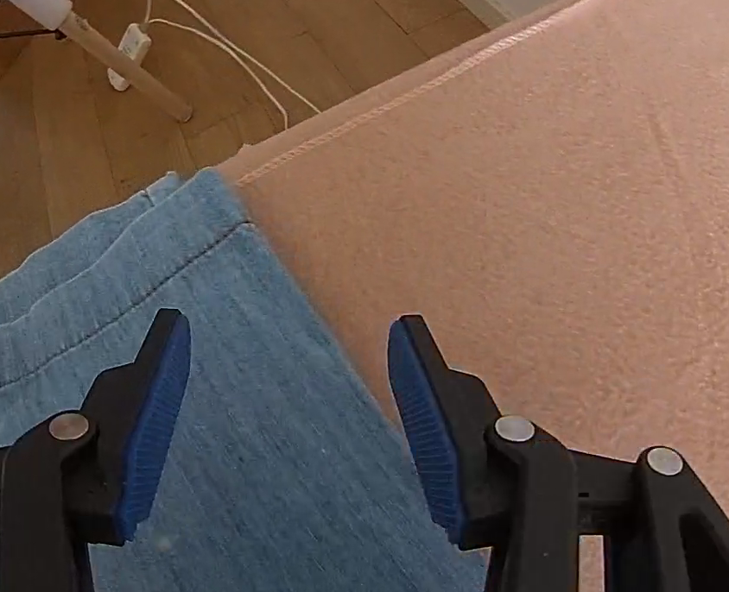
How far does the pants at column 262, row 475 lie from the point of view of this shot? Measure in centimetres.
It's about 15.4 cm away.
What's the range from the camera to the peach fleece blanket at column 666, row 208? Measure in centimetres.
Roughly 17.1 cm from the viewpoint.
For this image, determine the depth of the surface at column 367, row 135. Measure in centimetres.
It's roughly 19.2 cm from the lens.
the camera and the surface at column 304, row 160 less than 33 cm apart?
yes
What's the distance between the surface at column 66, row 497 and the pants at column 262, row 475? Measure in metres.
They're about 0.095 m apart.
